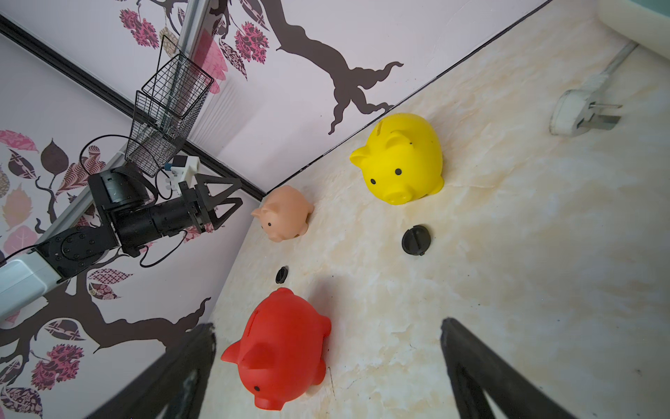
The arm brings its fingertips to the red piggy bank @ 275,354 by translating the gripper six centimetres left, seventeen centimetres down and ten centimetres forward.
